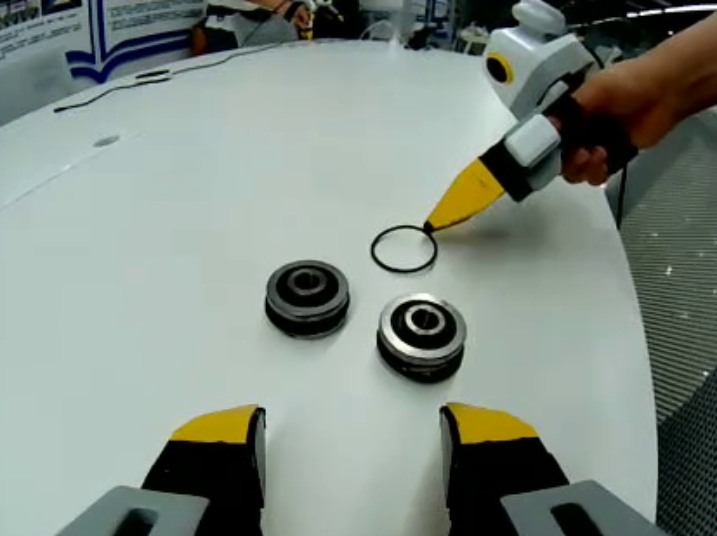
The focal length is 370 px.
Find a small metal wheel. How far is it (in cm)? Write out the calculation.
Position in the image: (306, 290)
Endpoints: (266, 299), (348, 299)
Size in pixels = 348 - 266 = 82 px
Physical size: about 4.0 cm
Depth = focal length * physical size / size in pixels = 370 * 4.0 / 82 = 18.0 cm
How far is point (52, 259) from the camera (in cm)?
21.2
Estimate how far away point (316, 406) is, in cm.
14.7
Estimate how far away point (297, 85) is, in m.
0.648
